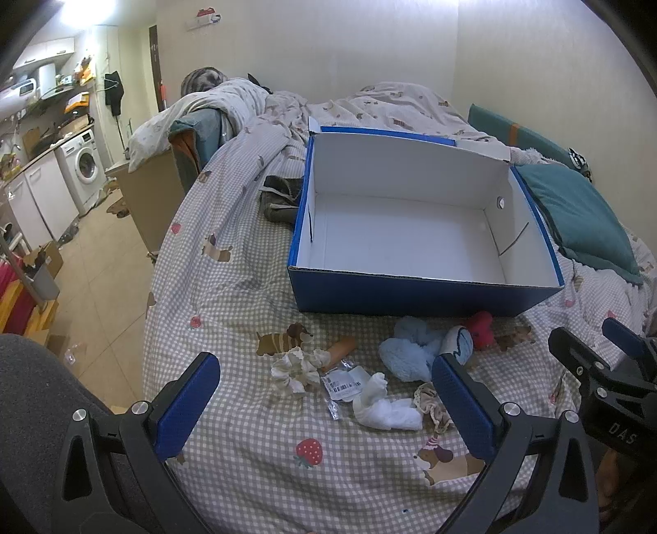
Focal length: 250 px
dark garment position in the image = (281, 197)
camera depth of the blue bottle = blue bottle not visible
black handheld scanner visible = false
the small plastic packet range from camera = 9.1 inches
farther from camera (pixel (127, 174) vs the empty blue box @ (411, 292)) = pixel (127, 174)
